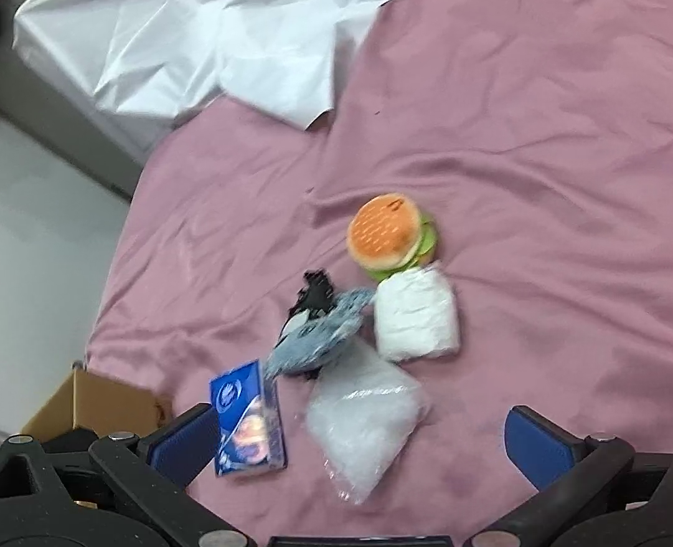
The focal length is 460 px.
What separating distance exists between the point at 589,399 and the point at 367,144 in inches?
9.71

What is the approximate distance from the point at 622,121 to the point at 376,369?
0.199 m

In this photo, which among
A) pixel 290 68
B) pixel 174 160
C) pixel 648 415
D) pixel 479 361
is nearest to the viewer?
pixel 648 415

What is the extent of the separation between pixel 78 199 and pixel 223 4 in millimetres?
1117

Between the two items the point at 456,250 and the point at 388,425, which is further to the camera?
the point at 456,250

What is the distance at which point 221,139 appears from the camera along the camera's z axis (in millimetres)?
502

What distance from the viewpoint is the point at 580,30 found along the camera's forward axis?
0.878 ft

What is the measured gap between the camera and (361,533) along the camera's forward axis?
213mm

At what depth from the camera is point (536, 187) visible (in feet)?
0.760

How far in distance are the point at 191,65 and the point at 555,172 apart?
55.0 centimetres

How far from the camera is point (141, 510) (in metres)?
0.063

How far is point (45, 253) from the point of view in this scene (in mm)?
1296

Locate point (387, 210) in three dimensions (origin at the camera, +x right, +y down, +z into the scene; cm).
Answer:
(2.9, -3.6, 26.7)

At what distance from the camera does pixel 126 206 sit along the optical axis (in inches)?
63.09

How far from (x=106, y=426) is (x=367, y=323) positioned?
20.4cm

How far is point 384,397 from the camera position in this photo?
0.727ft

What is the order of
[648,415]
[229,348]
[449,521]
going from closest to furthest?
[648,415]
[449,521]
[229,348]

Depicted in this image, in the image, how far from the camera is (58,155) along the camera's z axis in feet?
4.538

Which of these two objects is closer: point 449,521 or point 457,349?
point 449,521

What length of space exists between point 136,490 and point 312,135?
371 mm

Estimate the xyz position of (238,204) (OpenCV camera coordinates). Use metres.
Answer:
(-0.092, -0.064, 0.424)

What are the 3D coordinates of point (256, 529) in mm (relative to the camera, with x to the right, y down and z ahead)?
(-52, 158, 256)

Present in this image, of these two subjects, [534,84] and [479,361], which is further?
[534,84]
